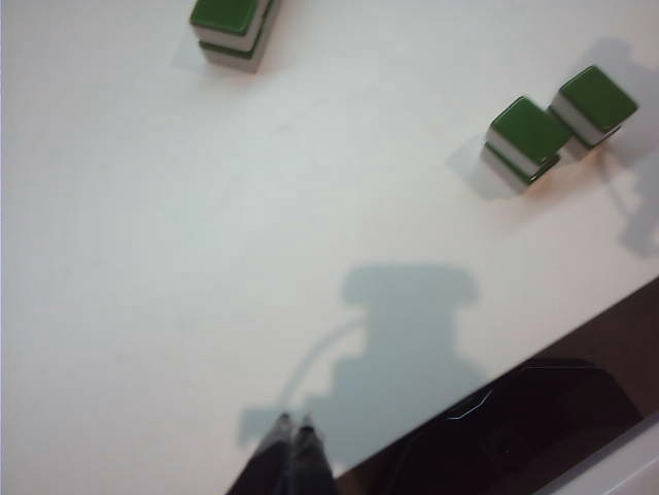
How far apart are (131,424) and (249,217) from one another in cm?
15.9

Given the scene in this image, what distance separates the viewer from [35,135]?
370 mm

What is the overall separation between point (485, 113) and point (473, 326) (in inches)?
6.53

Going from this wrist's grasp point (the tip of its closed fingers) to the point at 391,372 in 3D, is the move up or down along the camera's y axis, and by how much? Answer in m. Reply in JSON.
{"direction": "down", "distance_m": 0.045}

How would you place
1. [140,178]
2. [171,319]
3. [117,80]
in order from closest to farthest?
[171,319]
[140,178]
[117,80]

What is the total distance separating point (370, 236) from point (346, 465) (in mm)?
153

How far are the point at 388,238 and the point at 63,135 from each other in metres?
0.27

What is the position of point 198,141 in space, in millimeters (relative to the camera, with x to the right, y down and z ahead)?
(-109, -83, 365)

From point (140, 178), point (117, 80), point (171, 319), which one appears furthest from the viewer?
point (117, 80)

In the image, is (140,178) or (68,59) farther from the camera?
(68,59)

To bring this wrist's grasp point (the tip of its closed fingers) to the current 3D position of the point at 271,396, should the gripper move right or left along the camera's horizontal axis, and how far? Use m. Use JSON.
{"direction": "left", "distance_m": 0.035}

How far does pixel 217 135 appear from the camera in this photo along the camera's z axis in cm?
36.6

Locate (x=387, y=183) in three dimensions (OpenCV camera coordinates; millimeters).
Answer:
(37, -49, 351)

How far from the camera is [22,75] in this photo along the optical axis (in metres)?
0.39

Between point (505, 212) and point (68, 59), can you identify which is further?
point (68, 59)

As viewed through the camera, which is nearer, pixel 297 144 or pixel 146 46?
pixel 297 144

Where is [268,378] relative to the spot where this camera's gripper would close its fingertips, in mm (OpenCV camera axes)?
(-38, 49, 218)

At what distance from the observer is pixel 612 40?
38.1 centimetres

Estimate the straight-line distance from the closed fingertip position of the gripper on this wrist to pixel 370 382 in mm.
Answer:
223

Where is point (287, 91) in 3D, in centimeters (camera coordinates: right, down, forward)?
(-4.1, -12.6, 37.6)

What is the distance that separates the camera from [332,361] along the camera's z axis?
1.032 ft

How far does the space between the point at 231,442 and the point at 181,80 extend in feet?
0.91

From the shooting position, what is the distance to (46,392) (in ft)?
1.03

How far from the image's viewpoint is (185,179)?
0.36 metres

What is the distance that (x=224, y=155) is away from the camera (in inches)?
14.22

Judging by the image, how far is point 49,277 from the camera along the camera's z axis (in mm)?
337

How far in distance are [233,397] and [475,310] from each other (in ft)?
0.57
